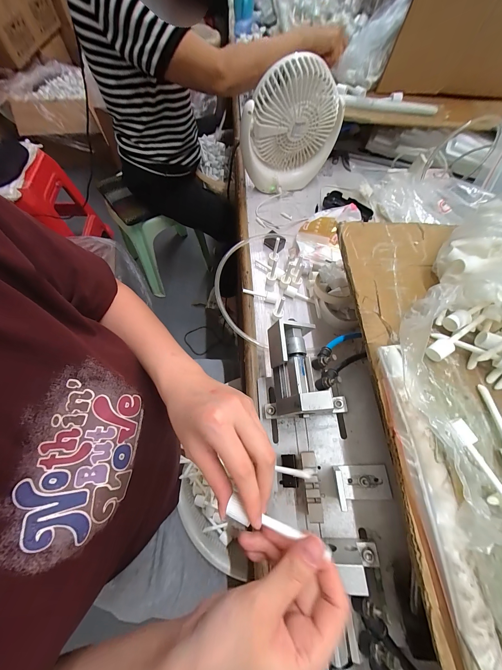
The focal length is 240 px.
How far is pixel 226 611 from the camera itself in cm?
16.1

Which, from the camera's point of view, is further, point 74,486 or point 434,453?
point 434,453

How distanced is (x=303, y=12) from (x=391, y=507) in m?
1.128

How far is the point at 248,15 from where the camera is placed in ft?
3.155

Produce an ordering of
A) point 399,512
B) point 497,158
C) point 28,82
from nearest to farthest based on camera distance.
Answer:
point 399,512, point 497,158, point 28,82

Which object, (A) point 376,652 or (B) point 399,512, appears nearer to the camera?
(A) point 376,652

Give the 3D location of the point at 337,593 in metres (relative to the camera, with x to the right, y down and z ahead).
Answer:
(0.059, 0.178, 0.168)

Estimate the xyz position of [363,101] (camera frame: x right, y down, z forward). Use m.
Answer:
(0.239, -0.493, 0.516)

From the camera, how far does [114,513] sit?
0.212 metres

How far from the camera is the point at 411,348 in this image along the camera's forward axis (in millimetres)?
232

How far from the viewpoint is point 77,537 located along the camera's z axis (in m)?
0.177

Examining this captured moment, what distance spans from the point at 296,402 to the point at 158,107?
2.598ft

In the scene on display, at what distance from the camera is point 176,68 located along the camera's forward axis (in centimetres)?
51.7

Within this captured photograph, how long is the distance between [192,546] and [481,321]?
559 millimetres

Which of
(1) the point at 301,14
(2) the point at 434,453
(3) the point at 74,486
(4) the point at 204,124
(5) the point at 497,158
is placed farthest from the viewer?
(4) the point at 204,124

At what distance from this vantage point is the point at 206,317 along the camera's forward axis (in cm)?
119.2

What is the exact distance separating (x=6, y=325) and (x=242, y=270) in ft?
1.217

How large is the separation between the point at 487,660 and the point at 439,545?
62 millimetres

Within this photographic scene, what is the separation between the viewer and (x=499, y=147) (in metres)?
0.514

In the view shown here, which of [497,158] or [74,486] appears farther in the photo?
[497,158]

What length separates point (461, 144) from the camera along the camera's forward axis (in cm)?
57.3

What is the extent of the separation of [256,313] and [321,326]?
12.1 centimetres

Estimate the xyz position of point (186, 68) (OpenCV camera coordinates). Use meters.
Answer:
(-0.133, -0.554, 0.508)
